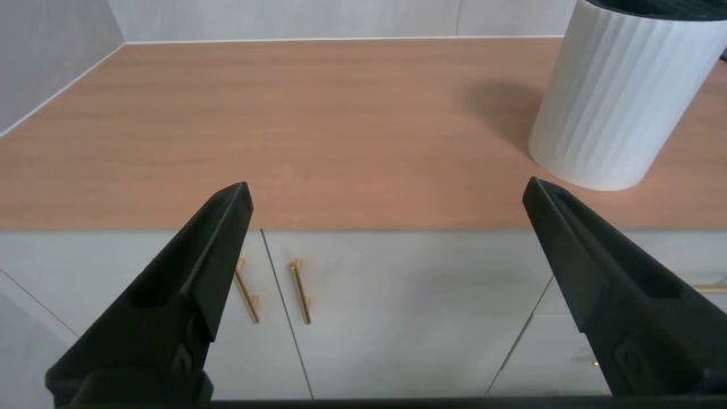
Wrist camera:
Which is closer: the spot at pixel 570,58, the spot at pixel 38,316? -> spot at pixel 570,58
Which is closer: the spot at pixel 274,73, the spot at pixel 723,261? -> spot at pixel 723,261
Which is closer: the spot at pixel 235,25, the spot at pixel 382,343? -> spot at pixel 382,343
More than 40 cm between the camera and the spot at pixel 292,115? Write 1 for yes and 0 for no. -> 1
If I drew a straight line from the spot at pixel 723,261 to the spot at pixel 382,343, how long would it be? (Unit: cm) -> 55.0
